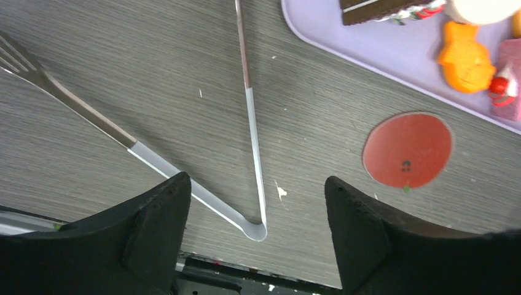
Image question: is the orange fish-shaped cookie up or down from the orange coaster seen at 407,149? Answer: up
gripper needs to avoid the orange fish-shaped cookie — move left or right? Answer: left
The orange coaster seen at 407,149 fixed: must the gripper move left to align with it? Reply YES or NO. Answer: NO
